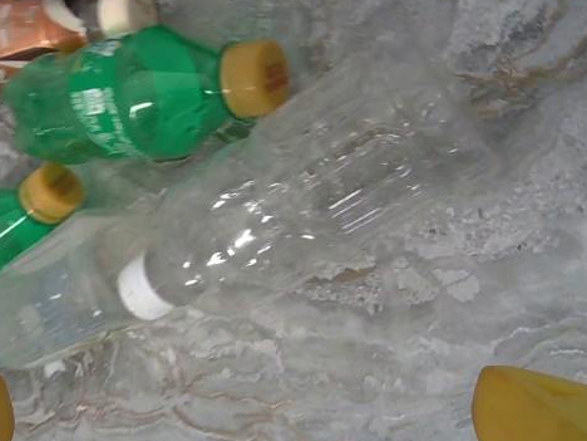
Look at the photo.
(1) In the camera's view, would moving the gripper a little to the left bring it sideways nearer to the green bottle at <3, 221>?
Solution: yes
(2) With col = int(2 * x / width), which index would the green bottle at <3, 221> get, column 1 or column 0?
Solution: column 0
